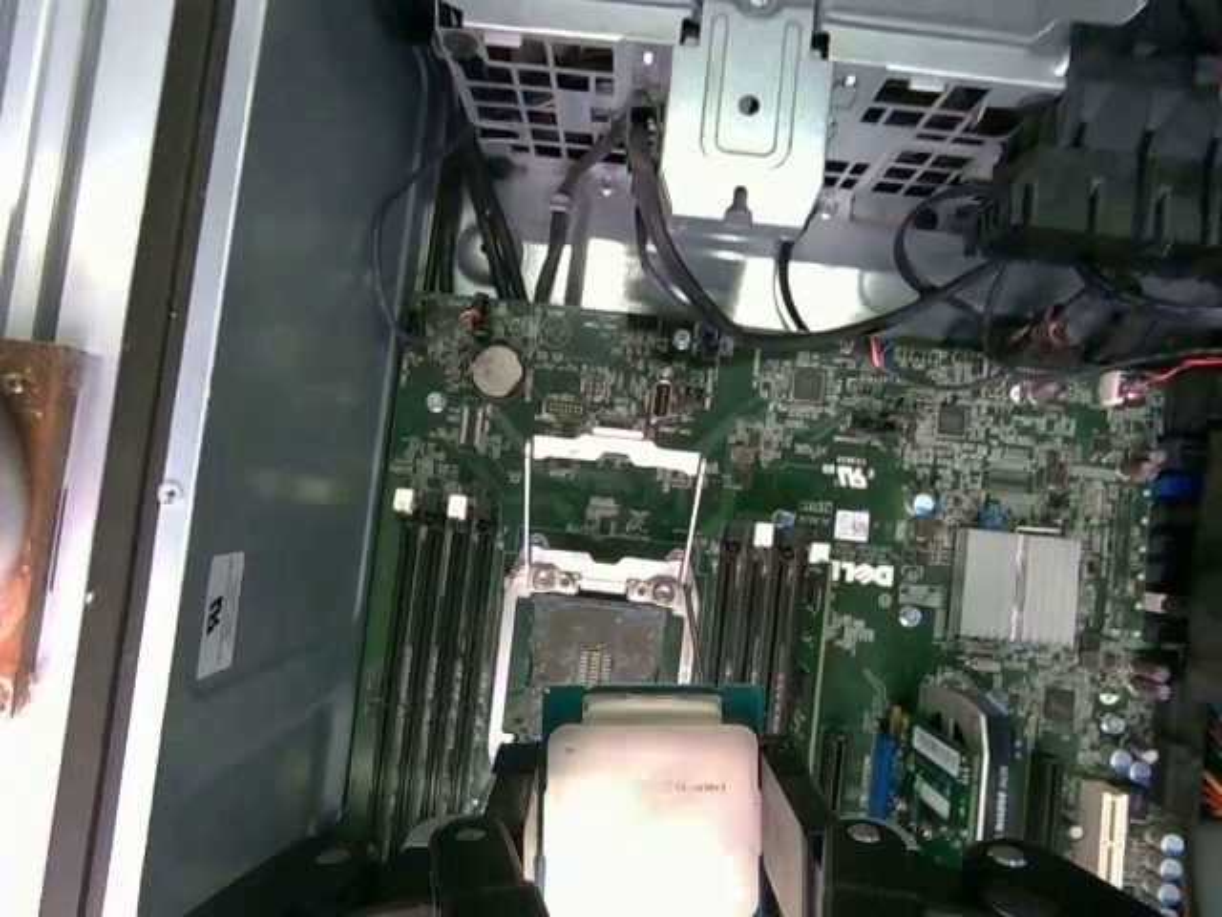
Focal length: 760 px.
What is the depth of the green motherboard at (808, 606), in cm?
29.8
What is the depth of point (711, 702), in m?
0.157
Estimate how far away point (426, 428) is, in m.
0.302
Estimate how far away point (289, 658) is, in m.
0.233
